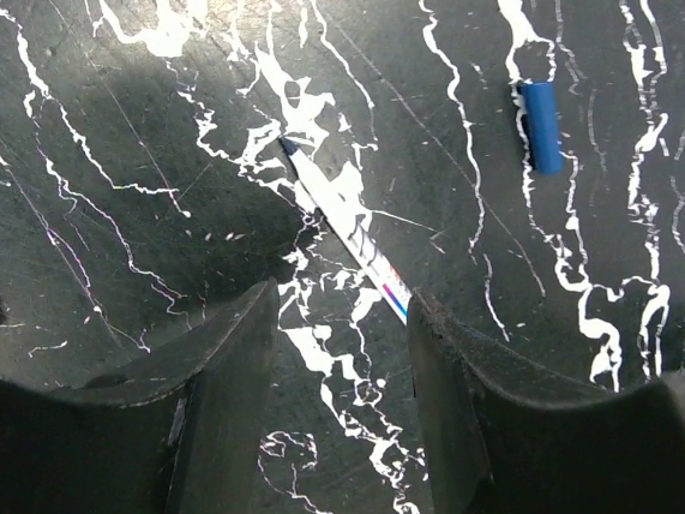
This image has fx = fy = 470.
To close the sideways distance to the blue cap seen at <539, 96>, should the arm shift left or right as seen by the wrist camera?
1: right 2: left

1: right

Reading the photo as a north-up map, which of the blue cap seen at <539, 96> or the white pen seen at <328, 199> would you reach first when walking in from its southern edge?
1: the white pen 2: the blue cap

1: the white pen

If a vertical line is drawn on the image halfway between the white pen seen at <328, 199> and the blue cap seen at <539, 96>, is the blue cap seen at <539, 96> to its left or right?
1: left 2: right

2: right

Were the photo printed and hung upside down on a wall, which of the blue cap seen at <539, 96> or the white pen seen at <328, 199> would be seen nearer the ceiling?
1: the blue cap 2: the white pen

2: the white pen

